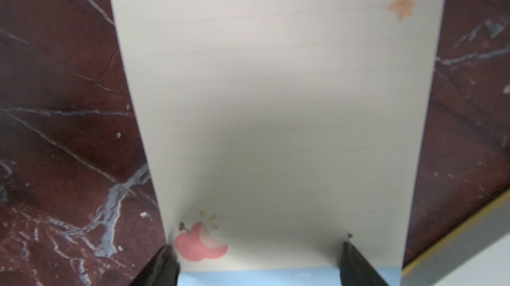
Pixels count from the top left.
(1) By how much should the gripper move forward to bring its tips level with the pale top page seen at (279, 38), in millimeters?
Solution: 10 mm more.
